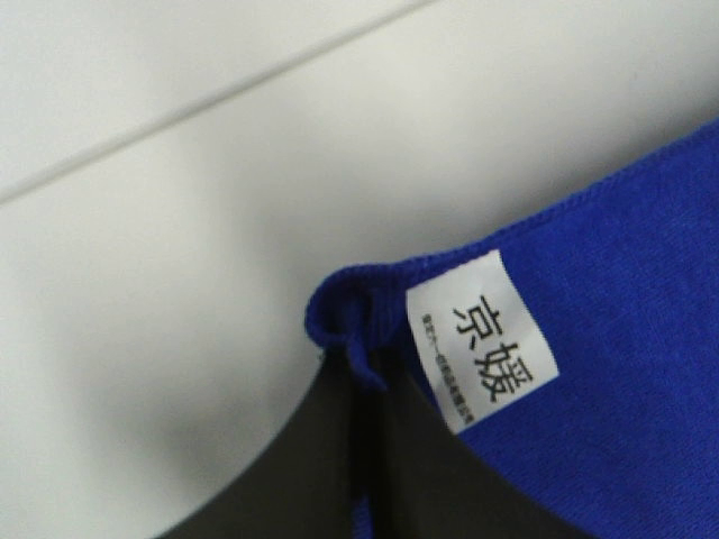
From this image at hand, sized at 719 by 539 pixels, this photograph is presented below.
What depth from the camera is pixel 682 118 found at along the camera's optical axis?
0.211m

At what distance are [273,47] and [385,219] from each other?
2.99 inches

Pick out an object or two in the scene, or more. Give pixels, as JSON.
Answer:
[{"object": "white tag", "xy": [483, 337]}]

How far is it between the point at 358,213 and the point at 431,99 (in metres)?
0.052

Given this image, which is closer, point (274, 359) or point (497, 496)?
point (497, 496)

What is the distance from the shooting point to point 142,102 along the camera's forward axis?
198 millimetres

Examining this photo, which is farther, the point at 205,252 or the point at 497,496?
the point at 205,252

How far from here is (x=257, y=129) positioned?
19.9 centimetres

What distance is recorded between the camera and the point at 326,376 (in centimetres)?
10.2

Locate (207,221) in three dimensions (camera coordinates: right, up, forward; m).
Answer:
(-0.052, 0.008, 0.192)

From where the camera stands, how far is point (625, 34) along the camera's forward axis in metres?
0.217

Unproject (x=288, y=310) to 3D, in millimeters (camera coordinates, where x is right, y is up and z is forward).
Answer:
(-23, -22, 188)

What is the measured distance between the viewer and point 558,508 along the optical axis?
0.511ft

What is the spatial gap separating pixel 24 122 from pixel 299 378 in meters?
0.130

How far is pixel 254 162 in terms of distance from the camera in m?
0.197

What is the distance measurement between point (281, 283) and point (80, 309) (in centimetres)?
6.6

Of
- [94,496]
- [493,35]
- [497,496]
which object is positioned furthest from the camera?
[493,35]

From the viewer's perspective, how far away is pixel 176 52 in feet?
0.664
